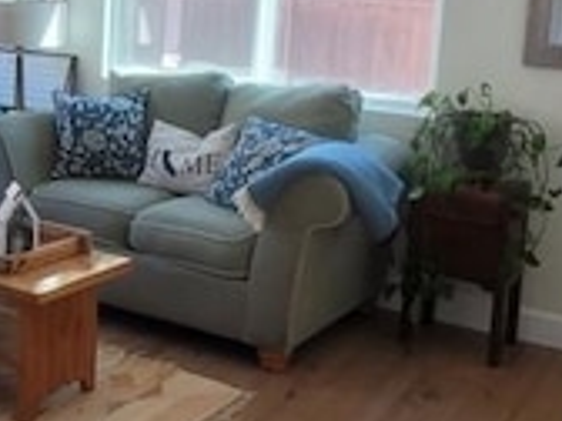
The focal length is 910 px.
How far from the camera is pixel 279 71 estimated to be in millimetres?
3885

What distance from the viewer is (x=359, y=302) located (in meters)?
3.43

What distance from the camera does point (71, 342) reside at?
268 centimetres

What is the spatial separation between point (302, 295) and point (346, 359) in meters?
0.33

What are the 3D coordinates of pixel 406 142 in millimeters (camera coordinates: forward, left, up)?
(3535, -477, 276)

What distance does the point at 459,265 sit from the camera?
10.3ft

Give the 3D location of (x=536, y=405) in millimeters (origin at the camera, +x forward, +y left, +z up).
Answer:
(2948, -781, -588)

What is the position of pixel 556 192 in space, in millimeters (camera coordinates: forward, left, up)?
(3333, -981, 80)

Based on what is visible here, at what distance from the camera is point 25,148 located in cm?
355

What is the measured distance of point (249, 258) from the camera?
119 inches

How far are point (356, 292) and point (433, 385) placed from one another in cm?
48

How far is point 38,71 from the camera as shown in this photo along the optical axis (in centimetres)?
445

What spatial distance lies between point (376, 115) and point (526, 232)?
2.39 ft

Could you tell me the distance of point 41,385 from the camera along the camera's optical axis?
8.47 ft

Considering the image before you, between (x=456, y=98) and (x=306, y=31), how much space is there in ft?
2.42

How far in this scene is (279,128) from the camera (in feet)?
11.0

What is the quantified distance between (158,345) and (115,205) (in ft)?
1.71
